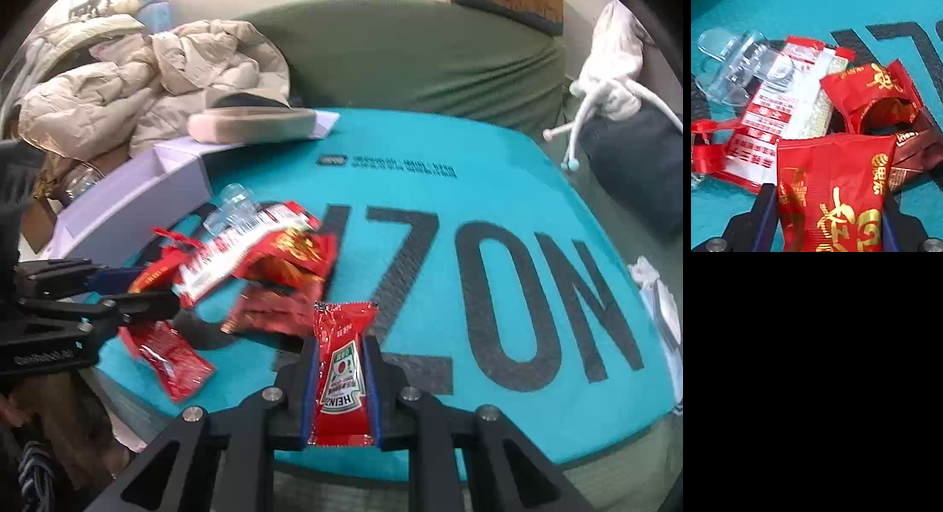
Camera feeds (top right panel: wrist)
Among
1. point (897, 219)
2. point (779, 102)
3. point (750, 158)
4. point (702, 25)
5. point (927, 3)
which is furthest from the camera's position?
point (927, 3)

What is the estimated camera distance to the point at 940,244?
0.254ft

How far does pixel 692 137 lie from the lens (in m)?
0.155

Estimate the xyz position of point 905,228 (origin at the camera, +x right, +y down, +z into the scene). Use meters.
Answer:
(0.030, 0.035, 0.089)

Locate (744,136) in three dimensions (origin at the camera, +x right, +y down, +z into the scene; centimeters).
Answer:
(-4.4, 0.6, 17.1)

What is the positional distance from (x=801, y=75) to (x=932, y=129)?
10.0 centimetres

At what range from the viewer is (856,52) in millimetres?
243

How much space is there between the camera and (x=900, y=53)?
9.97 inches

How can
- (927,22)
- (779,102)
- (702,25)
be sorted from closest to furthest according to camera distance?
(779,102), (702,25), (927,22)

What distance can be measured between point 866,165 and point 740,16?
0.671ft

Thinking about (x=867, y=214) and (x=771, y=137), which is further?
(x=771, y=137)

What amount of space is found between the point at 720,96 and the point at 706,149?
0.048 m

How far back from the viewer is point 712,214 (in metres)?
0.145

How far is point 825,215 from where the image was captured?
4.01 inches

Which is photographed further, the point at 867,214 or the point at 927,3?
the point at 927,3

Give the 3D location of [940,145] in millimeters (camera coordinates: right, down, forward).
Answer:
(82, 14, 180)

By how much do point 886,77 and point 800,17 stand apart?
0.120 metres

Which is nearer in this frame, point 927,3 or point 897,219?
point 897,219

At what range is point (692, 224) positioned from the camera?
14.0 centimetres

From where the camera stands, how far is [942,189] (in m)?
0.176

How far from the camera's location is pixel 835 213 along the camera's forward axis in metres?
0.101

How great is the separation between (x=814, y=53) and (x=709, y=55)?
8.1 centimetres

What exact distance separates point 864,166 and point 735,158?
86mm
